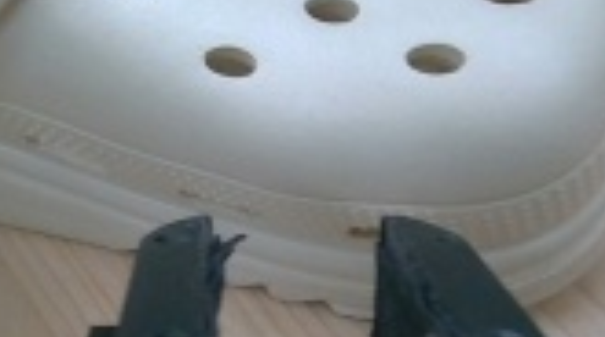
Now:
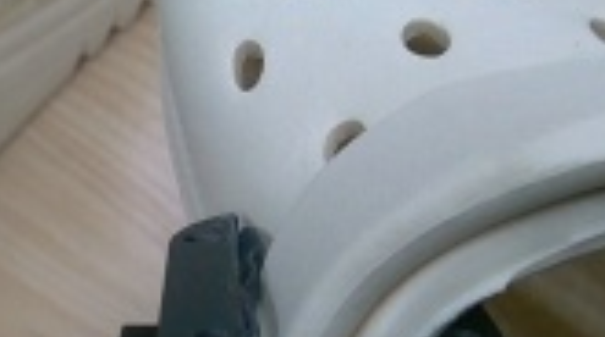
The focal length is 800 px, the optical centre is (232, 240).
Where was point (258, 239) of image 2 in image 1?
on the gripper
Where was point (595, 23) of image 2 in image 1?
out of view
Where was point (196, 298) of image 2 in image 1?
on the gripper
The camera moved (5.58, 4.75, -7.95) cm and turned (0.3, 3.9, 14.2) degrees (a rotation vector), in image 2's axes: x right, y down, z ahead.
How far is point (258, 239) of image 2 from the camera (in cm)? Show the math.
In image 1: it moves with the camera, so can't triangulate
Depth ≈ 9.9 cm
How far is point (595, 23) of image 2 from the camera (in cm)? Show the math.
In image 1: out of view, so can't triangulate
Depth ≈ 10.6 cm
